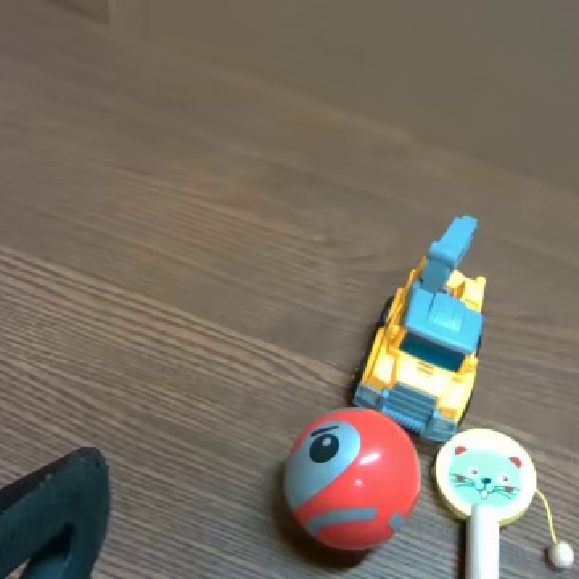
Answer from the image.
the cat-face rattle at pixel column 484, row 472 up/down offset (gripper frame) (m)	down: 0.127
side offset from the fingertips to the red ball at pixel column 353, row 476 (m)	left: 0.005
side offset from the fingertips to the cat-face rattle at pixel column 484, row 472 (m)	right: 0.060
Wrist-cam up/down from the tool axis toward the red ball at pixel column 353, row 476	down
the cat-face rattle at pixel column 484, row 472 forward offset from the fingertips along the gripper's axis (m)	0.127
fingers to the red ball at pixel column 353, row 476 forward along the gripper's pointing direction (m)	0.080
